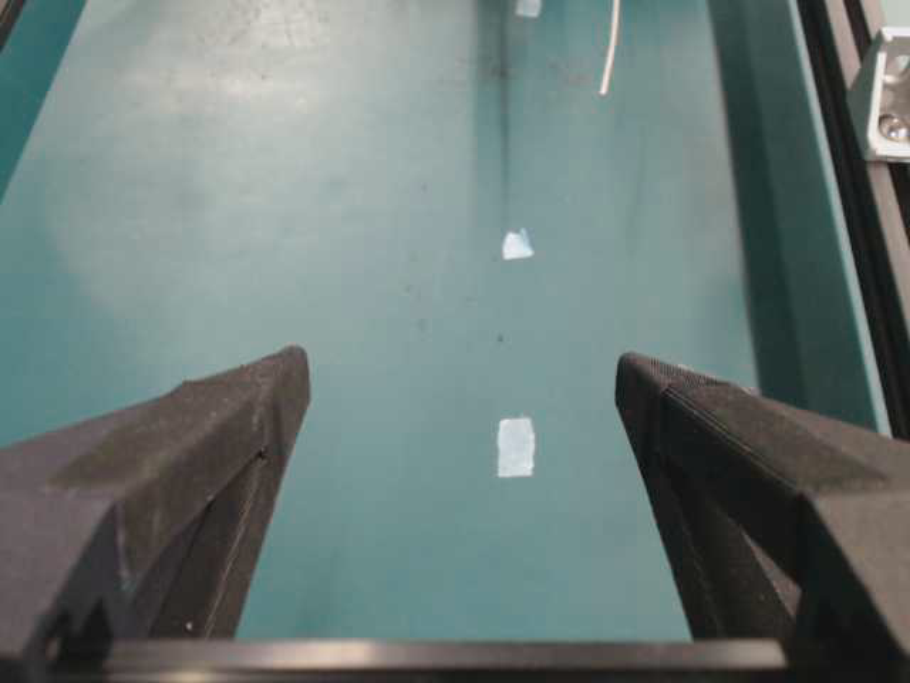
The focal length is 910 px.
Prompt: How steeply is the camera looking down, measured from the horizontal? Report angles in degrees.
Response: about 57°

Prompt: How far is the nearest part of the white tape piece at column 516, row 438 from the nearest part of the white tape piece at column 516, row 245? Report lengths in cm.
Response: about 5.7 centimeters

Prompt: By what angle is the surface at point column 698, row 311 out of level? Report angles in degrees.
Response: about 0°

